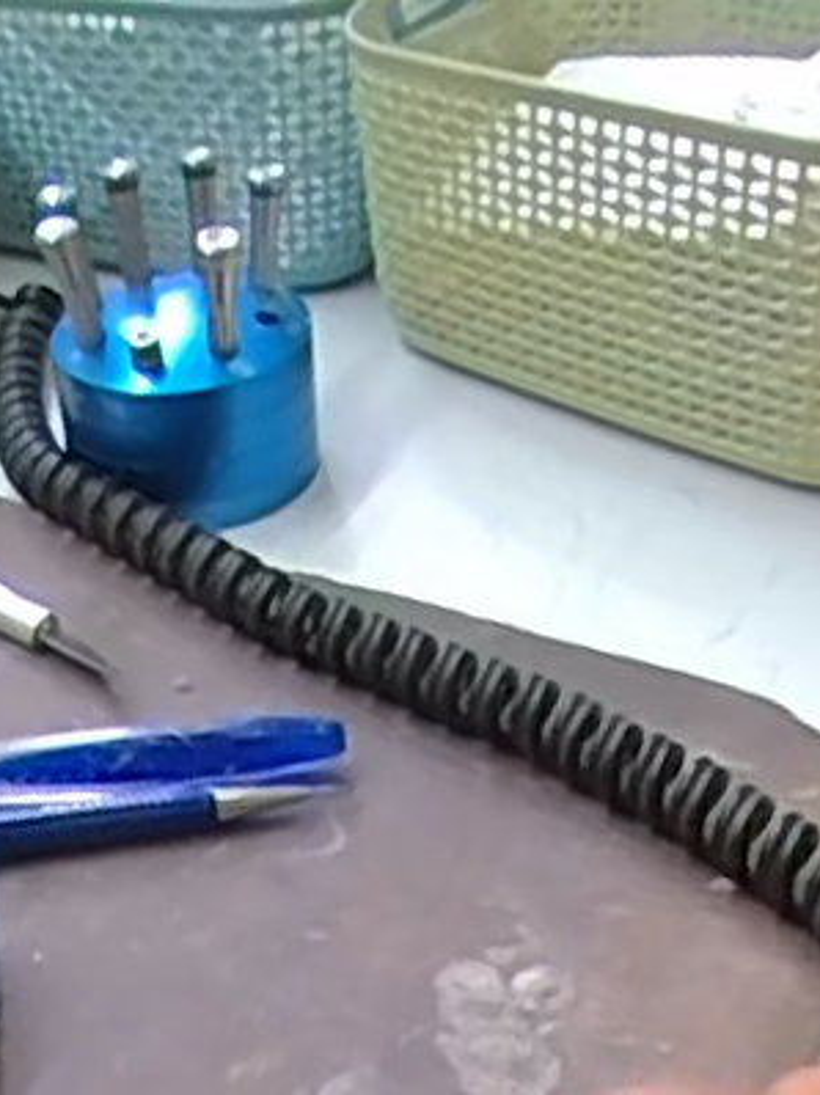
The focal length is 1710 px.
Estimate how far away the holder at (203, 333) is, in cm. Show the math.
Endpoints: (205, 148), (205, 528)
True size ≈ 8.6 cm
Apparent size = 528 − 148 = 380 px
Distance = focal length × true size / apparent size = 1710 × 8.6 / 380 = 38.7 cm
